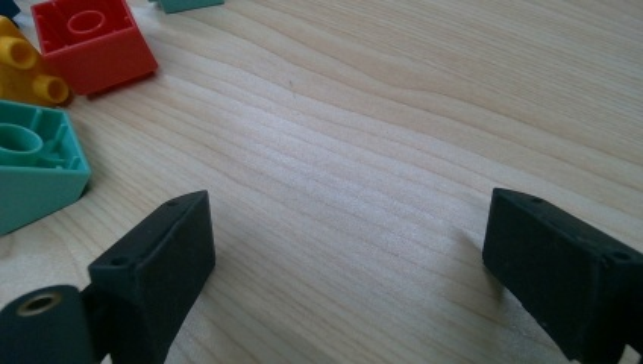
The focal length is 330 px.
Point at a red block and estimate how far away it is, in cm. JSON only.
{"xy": [94, 49], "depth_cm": 11.6}
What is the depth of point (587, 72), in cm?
13.8
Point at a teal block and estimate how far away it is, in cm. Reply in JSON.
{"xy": [46, 172], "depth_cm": 9.6}
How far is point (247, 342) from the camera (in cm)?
8.9
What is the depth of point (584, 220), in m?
0.106
